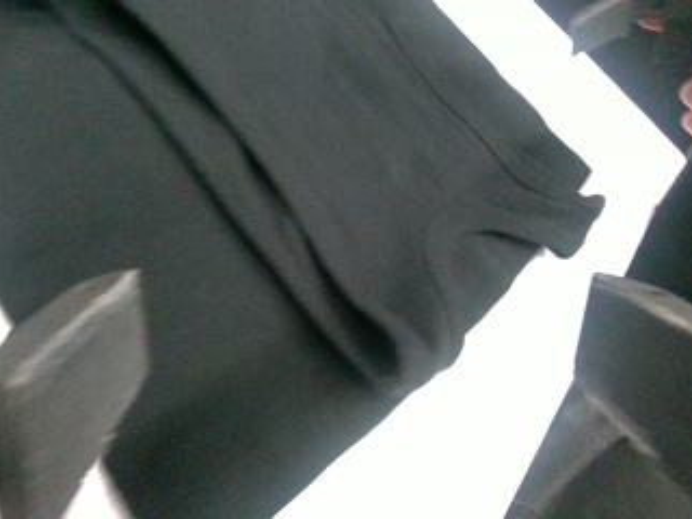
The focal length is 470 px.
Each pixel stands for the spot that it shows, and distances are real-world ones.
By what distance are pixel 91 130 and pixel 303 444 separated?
133 mm

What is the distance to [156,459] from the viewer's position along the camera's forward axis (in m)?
0.12

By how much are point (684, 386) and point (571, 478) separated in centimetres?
17.0

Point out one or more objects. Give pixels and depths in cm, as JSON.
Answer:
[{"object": "garment", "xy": [293, 163], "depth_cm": 21.2}]

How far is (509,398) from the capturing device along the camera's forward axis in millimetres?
214

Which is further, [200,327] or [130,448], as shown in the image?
[200,327]

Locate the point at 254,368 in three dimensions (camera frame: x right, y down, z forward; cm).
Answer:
(-3.0, 3.5, 14.9)

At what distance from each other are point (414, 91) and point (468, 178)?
0.07 meters

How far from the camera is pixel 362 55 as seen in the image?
286 millimetres

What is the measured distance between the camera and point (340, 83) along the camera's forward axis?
26.1 centimetres

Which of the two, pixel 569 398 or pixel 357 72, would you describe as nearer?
pixel 569 398

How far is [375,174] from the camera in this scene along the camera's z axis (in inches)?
9.33

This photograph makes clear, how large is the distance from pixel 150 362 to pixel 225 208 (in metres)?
0.07

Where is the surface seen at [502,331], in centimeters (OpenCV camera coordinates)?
(7.6, 3.5, 23.2)

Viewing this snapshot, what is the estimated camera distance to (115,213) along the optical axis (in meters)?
0.15

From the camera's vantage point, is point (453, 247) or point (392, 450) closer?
point (392, 450)

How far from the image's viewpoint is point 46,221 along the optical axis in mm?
142

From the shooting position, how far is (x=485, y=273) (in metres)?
0.24
